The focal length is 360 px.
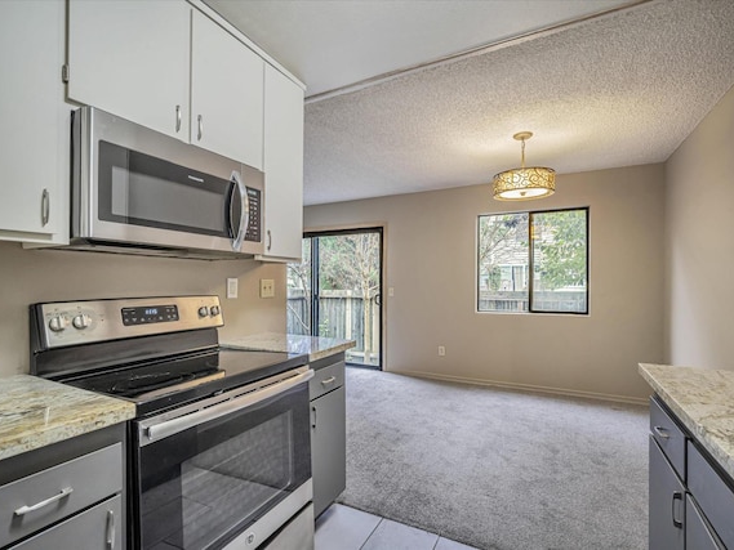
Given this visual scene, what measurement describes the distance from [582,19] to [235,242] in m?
1.78

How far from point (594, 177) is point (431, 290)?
221 centimetres

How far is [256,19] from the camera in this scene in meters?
1.60

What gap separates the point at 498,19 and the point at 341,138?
1675mm

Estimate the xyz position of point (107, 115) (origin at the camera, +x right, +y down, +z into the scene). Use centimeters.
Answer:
(-82, -51, 117)

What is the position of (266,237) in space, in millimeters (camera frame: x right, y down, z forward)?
(-498, -186, 1815)

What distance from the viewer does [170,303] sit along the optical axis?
1661mm

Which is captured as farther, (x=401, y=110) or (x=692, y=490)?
(x=401, y=110)

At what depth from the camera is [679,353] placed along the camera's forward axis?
3118 millimetres

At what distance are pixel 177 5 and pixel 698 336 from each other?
3783 millimetres

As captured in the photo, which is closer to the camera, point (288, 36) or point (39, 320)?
point (39, 320)

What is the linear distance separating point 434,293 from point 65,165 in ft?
13.2

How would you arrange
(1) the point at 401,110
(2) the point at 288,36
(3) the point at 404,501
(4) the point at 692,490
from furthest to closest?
(1) the point at 401,110 → (3) the point at 404,501 → (2) the point at 288,36 → (4) the point at 692,490

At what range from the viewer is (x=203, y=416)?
43.8 inches

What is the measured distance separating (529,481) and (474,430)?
2.51 feet

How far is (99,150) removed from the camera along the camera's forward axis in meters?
1.14

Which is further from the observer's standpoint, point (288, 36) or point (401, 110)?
point (401, 110)

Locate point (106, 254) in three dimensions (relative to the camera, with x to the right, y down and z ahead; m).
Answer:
(-1.05, -0.08, 1.49)

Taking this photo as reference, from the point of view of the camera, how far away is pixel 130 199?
4.03ft

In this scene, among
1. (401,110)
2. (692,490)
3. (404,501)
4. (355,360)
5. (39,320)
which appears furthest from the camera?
(355,360)

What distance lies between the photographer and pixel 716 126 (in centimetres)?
238

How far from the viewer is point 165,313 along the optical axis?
1.63 meters

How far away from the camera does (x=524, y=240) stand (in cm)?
426
